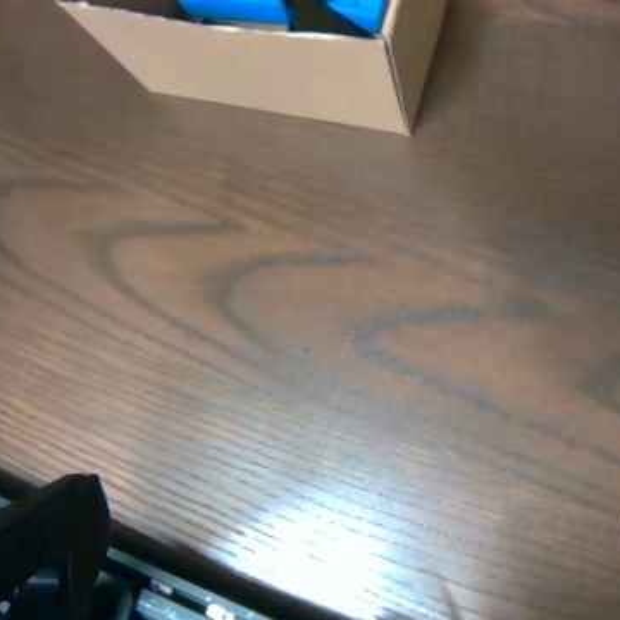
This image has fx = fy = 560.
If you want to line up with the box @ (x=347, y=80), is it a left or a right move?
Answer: left
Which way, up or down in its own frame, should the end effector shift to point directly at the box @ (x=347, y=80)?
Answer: up
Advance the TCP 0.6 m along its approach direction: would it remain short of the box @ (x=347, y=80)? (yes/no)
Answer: no
